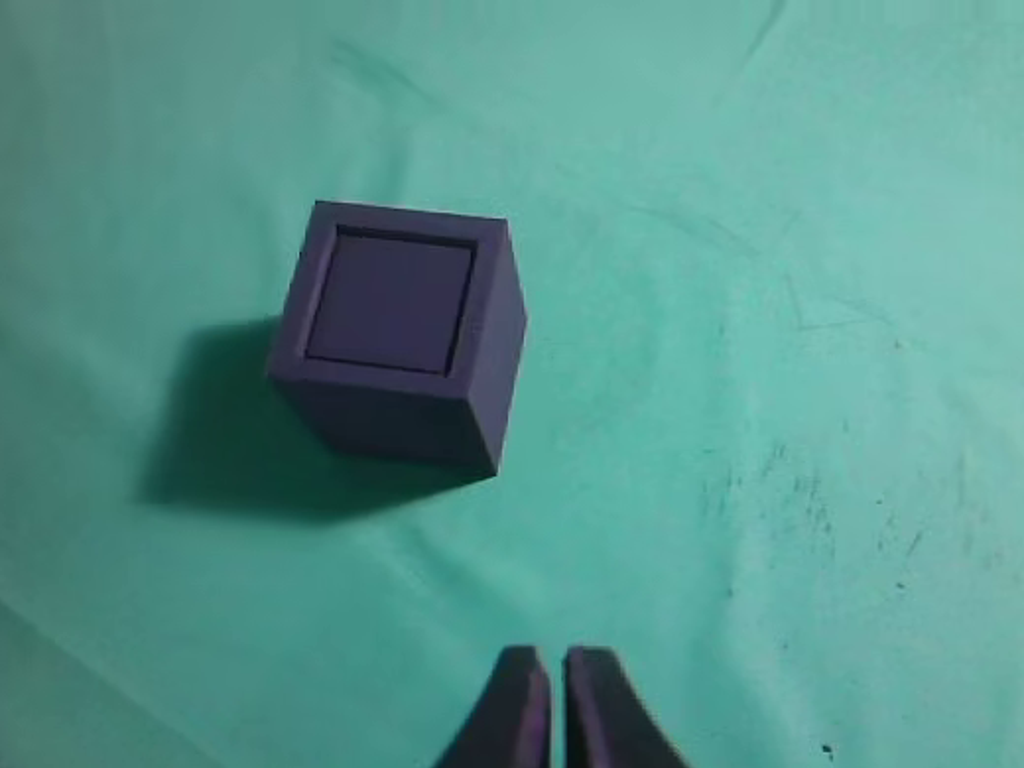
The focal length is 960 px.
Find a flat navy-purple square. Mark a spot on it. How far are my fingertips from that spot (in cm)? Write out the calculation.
Where the fingertips would meet: at (546, 639), depth ≈ 12.1 cm
Flat navy-purple square: at (386, 302), depth ≈ 37.6 cm
Ahead = object depth - fingertip depth = 37.6 - 12.1 = 25.5 cm
Right of the fingertips ≈ -6.5 cm
Down from the fingertips ≈ -7.8 cm
Straight-line distance = sqrt(ahead^2 + right^2 + down^2) = sqrt(25.5^2 + (-6.5)^2 + (-7.8)^2) = 27.4 cm
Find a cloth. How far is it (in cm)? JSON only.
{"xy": [806, 493], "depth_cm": 41.6}
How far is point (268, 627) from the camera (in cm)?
41.0
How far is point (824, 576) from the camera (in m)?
0.401
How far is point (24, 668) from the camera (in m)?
0.411
